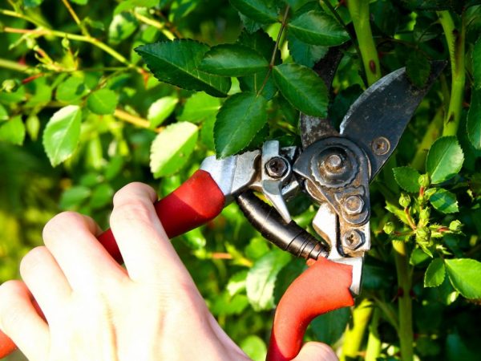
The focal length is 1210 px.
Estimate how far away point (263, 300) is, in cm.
64.6
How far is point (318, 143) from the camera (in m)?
0.549
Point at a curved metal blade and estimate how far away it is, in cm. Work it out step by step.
Location: (385, 114)
Edges: (361, 146), (431, 62)
Span in the image = √((431 − 361)² + (146 − 62)²) = 109 px
Real span ≈ 4.9 cm
Distance = focal length × real span / span in the image = 1210 × 4.9 / 109 = 54.4 cm
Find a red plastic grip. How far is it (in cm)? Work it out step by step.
Location: (180, 209)
Edges: (107, 249), (219, 188)
Span in the image = √((219 − 107)² + (249 − 188)²) = 128 px
Real span ≈ 5.8 cm
Distance = focal length × real span / span in the image = 1210 × 5.8 / 128 = 54.8 cm
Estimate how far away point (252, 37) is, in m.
0.530
